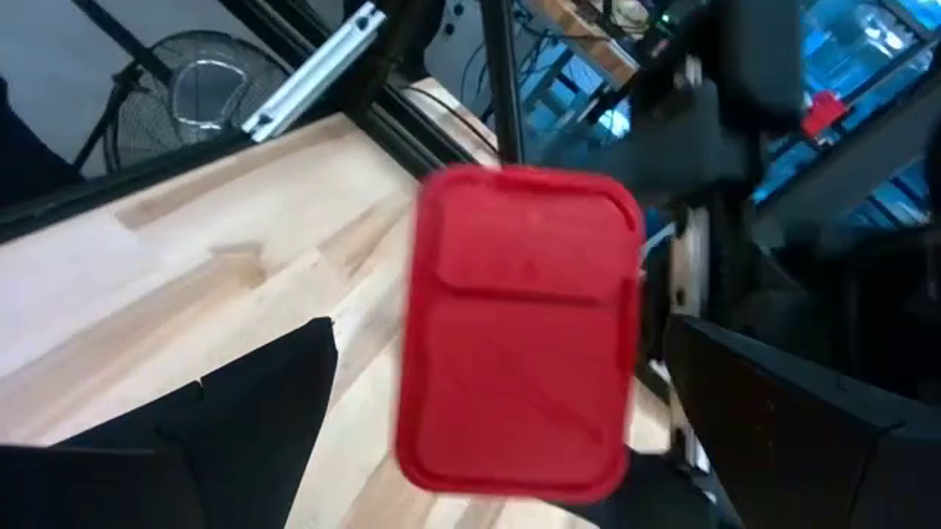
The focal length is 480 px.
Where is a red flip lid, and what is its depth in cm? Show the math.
Location: (524, 321)
Edge pixels: (508, 493), (534, 170)
Size in the image = √((534 - 508)² + (493 - 170)²) = 324 px
Actual size ≈ 6.6 cm
Depth = focal length · actual size / size in the image = 480 · 6.6 / 324 = 9.8 cm
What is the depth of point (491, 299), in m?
0.10
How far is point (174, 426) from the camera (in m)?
0.06
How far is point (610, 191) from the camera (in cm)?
10.0
